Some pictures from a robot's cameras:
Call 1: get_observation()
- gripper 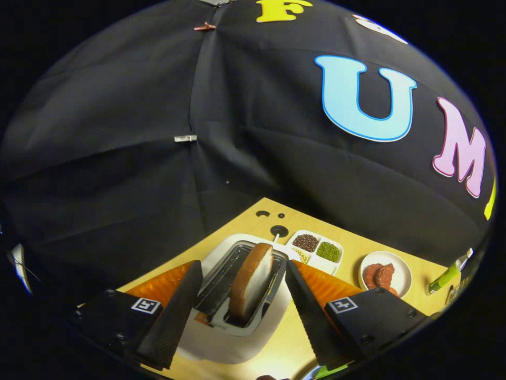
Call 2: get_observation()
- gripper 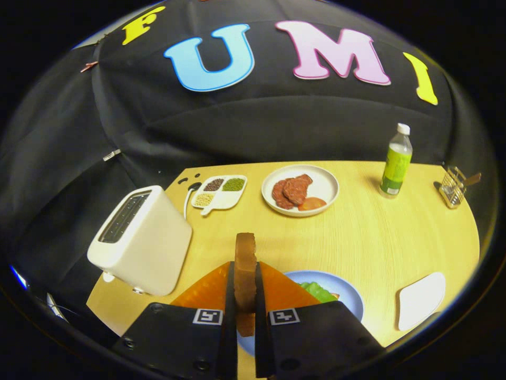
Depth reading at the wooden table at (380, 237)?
As far as I can tell, the wooden table at (380, 237) is 10.6 in from the camera.
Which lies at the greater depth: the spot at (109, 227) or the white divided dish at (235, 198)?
When the spot at (109, 227) and the white divided dish at (235, 198) are compared by camera distance, the farther is the white divided dish at (235, 198).
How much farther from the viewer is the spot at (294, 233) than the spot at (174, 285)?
How much farther the spot at (294, 233) is than the spot at (174, 285) from the camera: 3.2 in.
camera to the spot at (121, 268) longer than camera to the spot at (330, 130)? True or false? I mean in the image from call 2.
False
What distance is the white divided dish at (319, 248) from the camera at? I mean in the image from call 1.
The estimated depth of the white divided dish at (319, 248) from the camera is 15.7 in.
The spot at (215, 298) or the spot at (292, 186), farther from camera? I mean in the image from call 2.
Between the spot at (292, 186) and the spot at (215, 298), the one that lies farther from the camera is the spot at (292, 186).
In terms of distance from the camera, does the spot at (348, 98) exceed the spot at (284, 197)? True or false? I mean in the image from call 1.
False
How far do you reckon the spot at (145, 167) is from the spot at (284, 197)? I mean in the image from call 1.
Going straight from the spot at (145, 167) to the spot at (284, 197) covers 21.6 in.
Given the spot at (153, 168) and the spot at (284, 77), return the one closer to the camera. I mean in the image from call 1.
Of the spot at (153, 168) and the spot at (284, 77), the camera is closer to the spot at (284, 77).
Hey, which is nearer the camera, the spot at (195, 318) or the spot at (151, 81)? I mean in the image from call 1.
Looking at the spot at (195, 318) and the spot at (151, 81), the camera sits closer to the spot at (195, 318).
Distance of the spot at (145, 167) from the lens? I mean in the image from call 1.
Looking through the camera, the spot at (145, 167) is about 21.7 in away.
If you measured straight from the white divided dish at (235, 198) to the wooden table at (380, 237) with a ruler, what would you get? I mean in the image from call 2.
A straight line from the white divided dish at (235, 198) to the wooden table at (380, 237) would be 14.5 in long.
